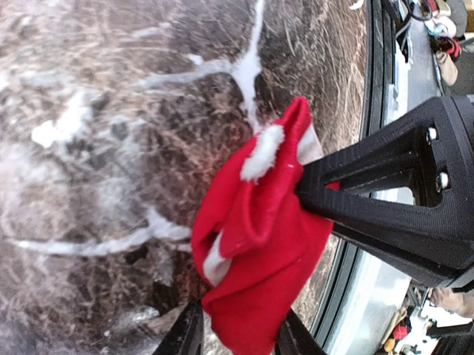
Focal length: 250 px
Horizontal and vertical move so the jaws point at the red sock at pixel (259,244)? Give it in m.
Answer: 0.006 m right; 0.039 m up
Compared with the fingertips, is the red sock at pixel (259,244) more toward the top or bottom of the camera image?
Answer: top
